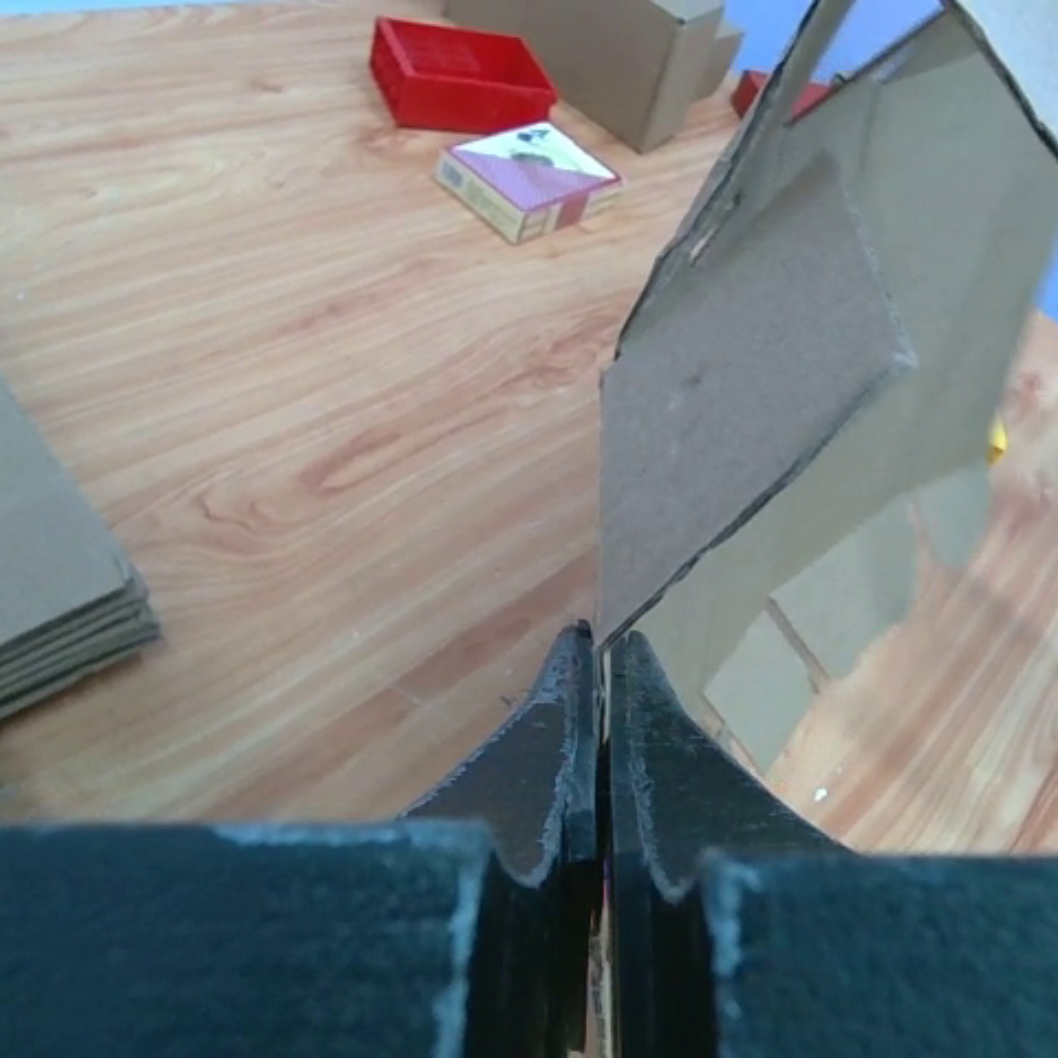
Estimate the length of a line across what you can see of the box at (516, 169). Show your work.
Actual size ≈ 7.2 cm
Edge pixels: (480, 139), (579, 221)
Size in pixels = √((579 − 480)² + (221 − 139)²) = 129 px
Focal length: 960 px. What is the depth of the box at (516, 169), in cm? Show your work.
Depth = focal length × actual size ÷ size in pixels = 960 × 7.2 ÷ 129 = 53.6 cm
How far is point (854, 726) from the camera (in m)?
0.395
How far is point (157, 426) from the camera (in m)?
0.369
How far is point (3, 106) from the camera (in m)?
0.453
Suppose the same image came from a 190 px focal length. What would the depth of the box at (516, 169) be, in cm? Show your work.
Depth = focal length × actual size ÷ size in pixels = 190 × 7.2 ÷ 129 = 10.6 cm
